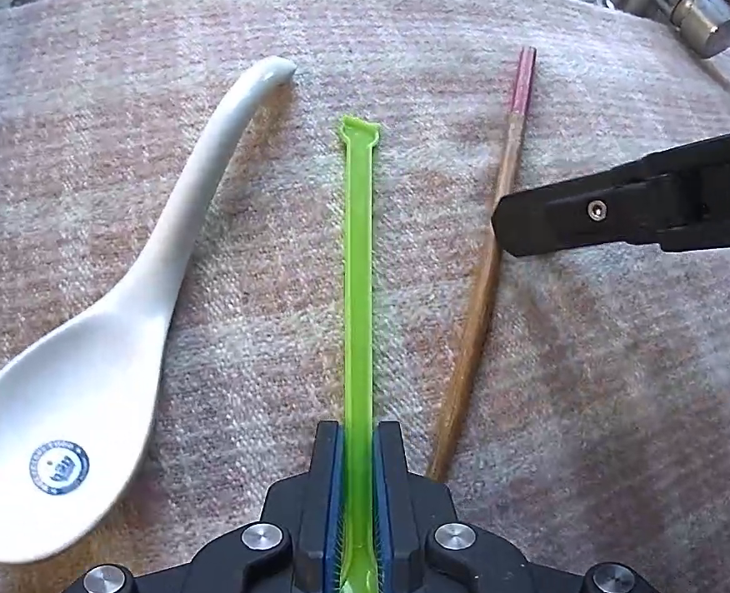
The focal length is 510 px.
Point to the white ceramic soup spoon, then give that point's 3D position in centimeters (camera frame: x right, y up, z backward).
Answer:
(96,384), at (-6.2, -2.0, -10.6)

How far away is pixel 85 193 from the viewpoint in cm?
13.2

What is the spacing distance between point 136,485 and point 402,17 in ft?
0.647

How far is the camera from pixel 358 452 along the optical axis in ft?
0.387

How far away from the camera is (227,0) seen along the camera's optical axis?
0.176 m

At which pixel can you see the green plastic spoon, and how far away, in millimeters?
(358, 284), 138 millimeters

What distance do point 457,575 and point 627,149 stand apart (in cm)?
18.4

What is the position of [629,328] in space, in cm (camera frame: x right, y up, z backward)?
(8.8, -1.0, -15.4)

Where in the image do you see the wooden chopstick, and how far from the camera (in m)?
[487, 267], 0.150 m

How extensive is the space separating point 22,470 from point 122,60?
140mm

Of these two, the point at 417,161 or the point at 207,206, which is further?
the point at 417,161

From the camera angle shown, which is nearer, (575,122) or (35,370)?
(35,370)

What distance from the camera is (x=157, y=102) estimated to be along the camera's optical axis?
150 mm

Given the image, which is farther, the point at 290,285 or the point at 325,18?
the point at 325,18

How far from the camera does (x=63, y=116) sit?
5.52 inches

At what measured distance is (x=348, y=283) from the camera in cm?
13.7

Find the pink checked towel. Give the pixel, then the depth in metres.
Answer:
(621, 417), 0.141 metres

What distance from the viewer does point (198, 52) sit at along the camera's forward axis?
6.39 inches

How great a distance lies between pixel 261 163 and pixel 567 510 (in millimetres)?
135

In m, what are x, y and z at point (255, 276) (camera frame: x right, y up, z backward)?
(-0.029, 0.005, -0.134)

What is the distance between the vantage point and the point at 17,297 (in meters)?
0.116

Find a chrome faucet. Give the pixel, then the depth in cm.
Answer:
(696, 1), 23.0 cm
